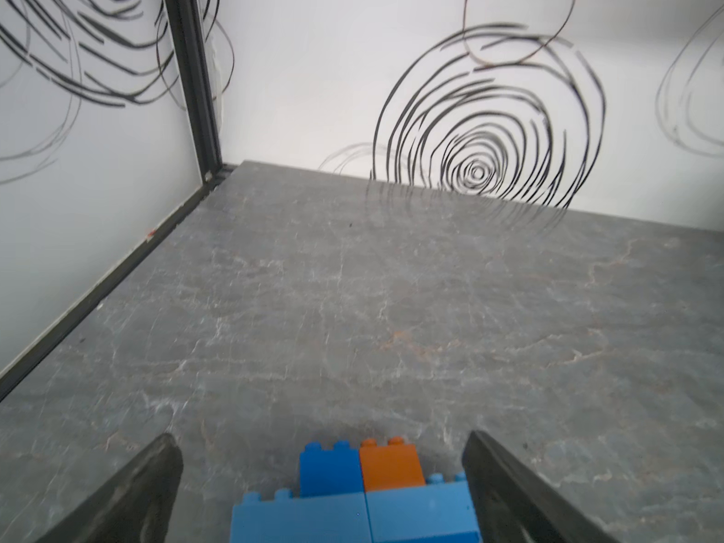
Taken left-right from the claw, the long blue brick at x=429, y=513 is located 52 mm to the right.
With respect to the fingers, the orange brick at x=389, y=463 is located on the right.
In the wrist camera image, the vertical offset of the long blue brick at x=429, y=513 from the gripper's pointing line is 75 mm down.
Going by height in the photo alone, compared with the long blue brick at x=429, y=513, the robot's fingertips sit higher.
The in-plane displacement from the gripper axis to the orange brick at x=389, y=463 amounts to 37 mm to the right and 70 mm down.
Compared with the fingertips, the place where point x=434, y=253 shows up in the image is higher.
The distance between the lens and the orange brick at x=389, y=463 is 162 mm.
